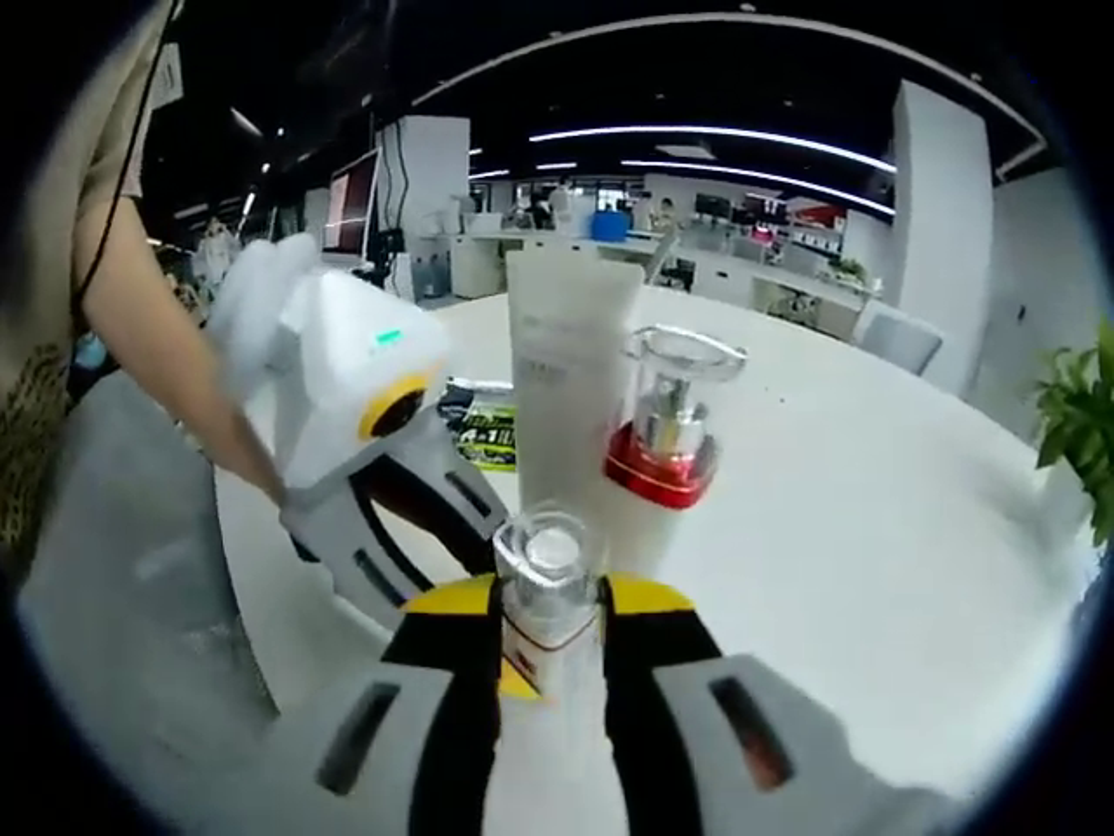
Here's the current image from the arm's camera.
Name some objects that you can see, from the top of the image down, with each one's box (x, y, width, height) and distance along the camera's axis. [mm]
computer monitor: [322, 150, 57, 108], 589 mm
computer monitor: [695, 193, 36, 26], 4102 mm
computer monitor: [743, 193, 46, 32], 3607 mm
computer monitor: [731, 206, 26, 20], 3893 mm
white office chair: [644, 226, 35, 58], 2025 mm
white squeeze tube: [508, 247, 136, 284], 130 mm

